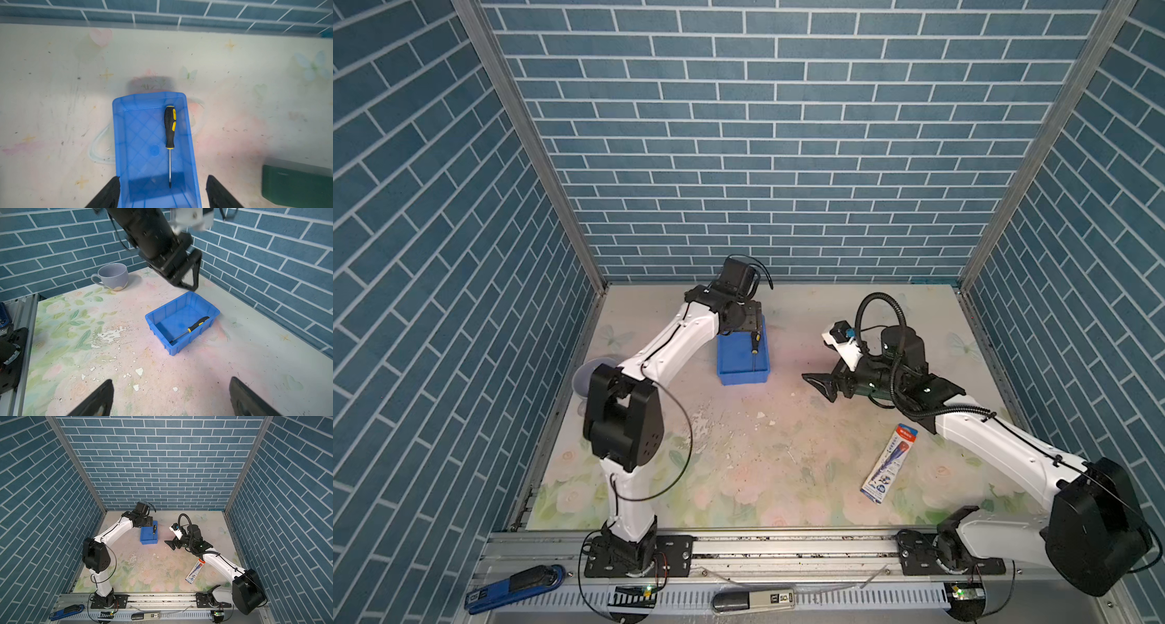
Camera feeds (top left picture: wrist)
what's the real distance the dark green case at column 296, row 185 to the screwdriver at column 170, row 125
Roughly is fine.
29 cm

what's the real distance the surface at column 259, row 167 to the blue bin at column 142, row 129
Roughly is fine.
28 cm

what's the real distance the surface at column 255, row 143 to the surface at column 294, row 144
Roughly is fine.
11 cm

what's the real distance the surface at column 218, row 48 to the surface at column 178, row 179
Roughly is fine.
32 cm

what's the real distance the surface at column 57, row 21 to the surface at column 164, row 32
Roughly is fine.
27 cm

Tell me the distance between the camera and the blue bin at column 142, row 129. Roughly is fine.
26 cm

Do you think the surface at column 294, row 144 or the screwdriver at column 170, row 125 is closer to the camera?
the screwdriver at column 170, row 125

